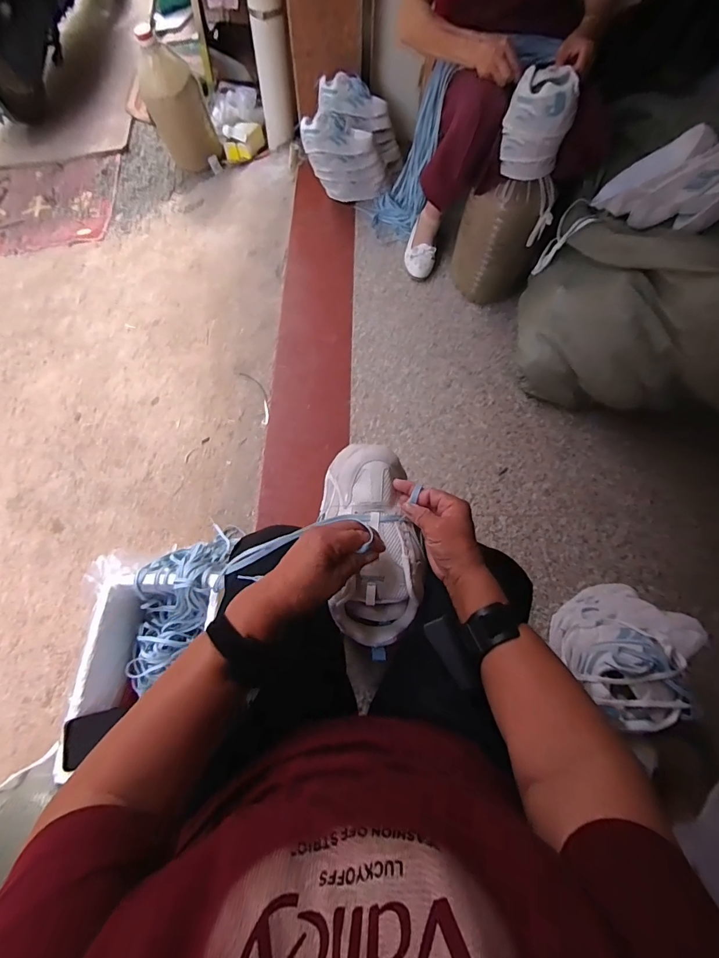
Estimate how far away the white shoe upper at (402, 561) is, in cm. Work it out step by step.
Opposite edges: (360, 443), (385, 648)
Real size ≈ 25.8 cm
Size in the image = √((385 − 360)² + (648 − 443)²) = 207 px
Focal length ≈ 410 px
Distance = focal length × real size ÷ size in the image = 410 × 25.8 ÷ 207 = 51.1 cm
